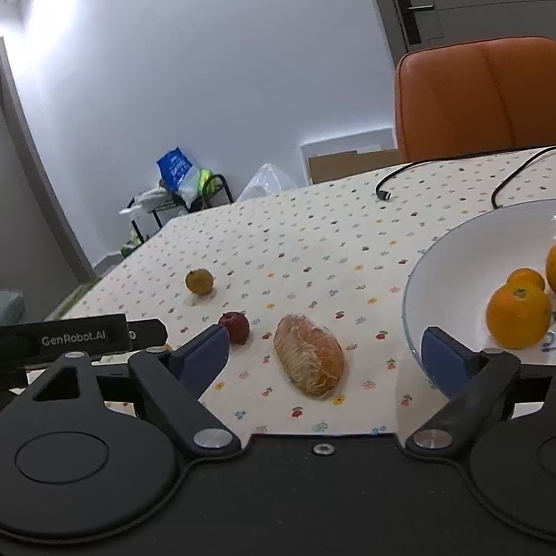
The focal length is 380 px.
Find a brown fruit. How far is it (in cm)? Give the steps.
Location: (236, 322)
Edges: (227, 312), (245, 340)
Span in pixels = √((245 − 227)² + (340 − 312)²) = 33 px
True span ≈ 2.6 cm
Distance from the camera = focal length × true span ÷ span in pixels = 380 × 2.6 ÷ 33 = 29.9 cm
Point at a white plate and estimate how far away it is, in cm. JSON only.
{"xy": [451, 286], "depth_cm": 23.0}
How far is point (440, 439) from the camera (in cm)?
5.6
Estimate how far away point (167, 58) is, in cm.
171.8
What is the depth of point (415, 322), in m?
0.191
